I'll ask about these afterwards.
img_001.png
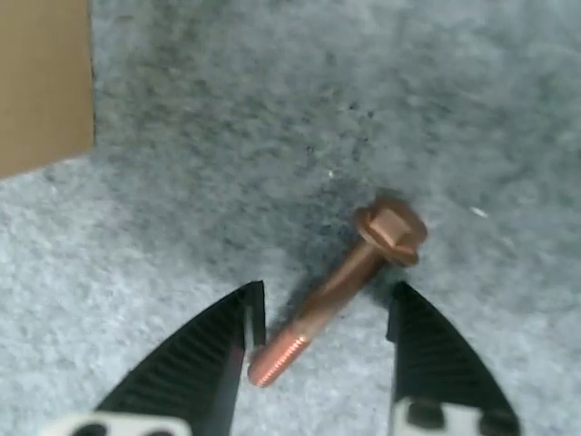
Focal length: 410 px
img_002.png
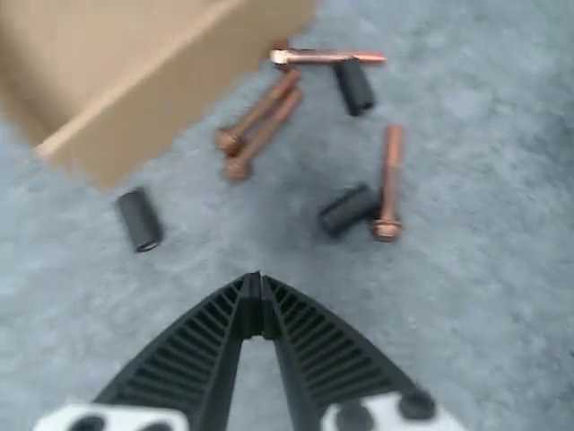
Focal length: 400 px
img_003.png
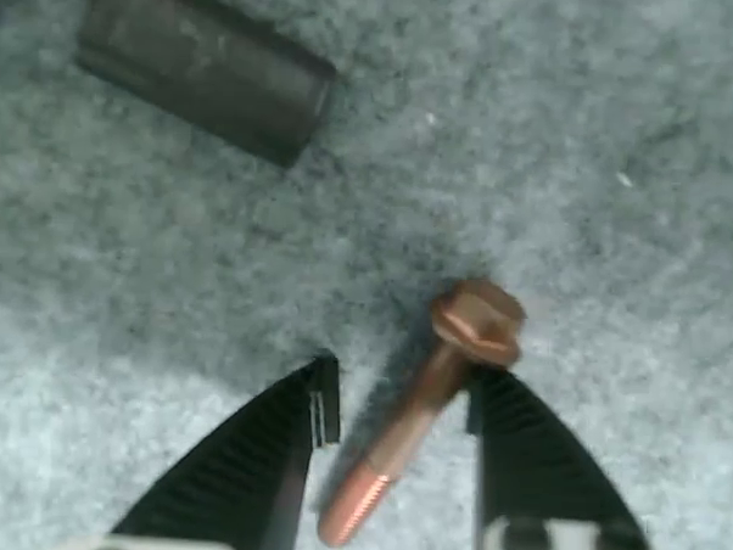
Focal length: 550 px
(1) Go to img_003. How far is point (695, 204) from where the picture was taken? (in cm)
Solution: Approx. 11.2 centimetres
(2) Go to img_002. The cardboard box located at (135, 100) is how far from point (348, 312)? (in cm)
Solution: Approx. 16.8 centimetres
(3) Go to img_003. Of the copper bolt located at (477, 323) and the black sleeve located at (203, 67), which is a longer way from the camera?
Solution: The copper bolt
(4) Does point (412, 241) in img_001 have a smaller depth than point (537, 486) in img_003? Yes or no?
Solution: No
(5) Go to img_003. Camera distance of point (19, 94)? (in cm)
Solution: Approx. 9.2 centimetres
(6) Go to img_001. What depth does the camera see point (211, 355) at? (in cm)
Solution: Approx. 9.6 centimetres
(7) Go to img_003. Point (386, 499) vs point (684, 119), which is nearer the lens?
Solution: Point (684, 119)
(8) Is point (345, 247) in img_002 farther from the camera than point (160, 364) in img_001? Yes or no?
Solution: Yes
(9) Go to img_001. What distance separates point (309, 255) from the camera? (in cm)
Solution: Approx. 12.4 centimetres
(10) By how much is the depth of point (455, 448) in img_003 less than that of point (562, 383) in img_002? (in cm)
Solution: 8.6 centimetres
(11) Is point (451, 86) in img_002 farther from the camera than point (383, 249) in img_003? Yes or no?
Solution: Yes
